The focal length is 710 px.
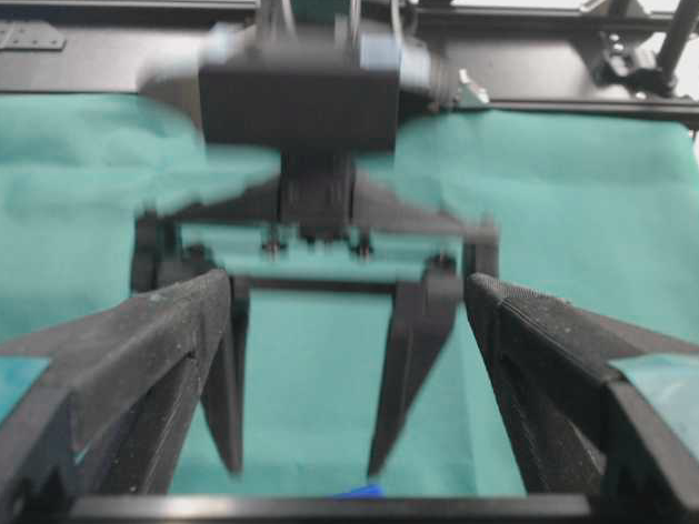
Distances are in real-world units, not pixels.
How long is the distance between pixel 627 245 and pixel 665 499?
1.688ft

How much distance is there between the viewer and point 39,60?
701mm

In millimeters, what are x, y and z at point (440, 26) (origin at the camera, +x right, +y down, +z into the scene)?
(98, -253, 756)

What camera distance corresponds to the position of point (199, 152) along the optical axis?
24.09 inches

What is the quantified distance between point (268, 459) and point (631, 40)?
0.592 meters

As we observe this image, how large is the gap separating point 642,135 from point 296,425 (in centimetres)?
41.3

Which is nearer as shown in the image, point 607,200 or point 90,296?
point 90,296

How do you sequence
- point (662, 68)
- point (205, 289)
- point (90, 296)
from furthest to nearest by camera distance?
point (662, 68) → point (90, 296) → point (205, 289)

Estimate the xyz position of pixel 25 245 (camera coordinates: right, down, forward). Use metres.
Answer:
(-0.249, -0.012, 0.539)

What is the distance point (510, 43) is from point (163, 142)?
1.230 ft

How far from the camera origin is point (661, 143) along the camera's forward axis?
2.082 feet

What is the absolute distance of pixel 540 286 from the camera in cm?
53.6

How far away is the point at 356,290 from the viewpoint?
263 mm

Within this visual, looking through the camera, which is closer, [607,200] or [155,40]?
[607,200]

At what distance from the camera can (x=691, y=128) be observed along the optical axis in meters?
0.661

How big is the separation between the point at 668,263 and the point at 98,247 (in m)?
0.444

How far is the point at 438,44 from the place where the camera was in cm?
73.5

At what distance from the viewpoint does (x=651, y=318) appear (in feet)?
1.717

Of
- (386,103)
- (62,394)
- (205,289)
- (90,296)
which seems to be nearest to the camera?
(62,394)

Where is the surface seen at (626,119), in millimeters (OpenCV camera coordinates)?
(255, -132, 654)

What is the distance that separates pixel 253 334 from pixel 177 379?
36.7 cm

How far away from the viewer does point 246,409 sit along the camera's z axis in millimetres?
466

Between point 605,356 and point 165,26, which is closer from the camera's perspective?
point 605,356
